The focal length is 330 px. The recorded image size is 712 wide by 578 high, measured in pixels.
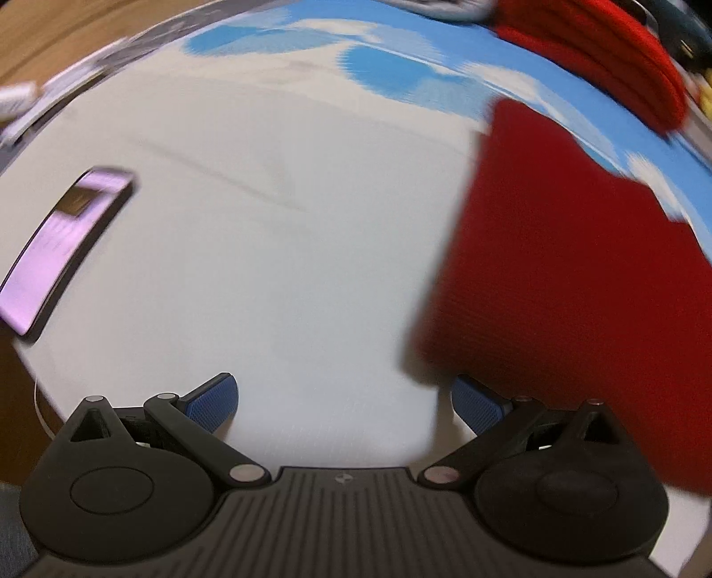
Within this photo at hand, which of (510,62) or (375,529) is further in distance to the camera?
(510,62)

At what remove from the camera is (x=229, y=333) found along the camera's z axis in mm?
178

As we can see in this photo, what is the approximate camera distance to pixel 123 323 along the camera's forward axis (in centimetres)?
17.4

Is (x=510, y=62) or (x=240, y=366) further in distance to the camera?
(x=510, y=62)

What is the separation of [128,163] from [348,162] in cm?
20.7

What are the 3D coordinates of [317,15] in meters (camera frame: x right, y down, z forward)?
(-0.064, -0.560, 0.478)

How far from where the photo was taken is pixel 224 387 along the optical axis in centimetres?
12.5

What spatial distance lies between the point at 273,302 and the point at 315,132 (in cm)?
17.1

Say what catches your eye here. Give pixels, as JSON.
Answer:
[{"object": "lit phone", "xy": [62, 248]}]

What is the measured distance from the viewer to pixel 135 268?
19.3 cm

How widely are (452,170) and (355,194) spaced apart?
9.5 centimetres

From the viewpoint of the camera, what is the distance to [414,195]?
24.1 cm

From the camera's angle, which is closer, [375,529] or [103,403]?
[375,529]

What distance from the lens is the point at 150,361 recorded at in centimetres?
16.5

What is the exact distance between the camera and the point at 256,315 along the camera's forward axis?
7.27 inches

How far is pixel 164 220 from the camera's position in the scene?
0.699 ft

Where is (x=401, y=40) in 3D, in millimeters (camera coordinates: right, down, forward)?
(87, -432, 428)

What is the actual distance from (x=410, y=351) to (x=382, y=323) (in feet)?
0.073
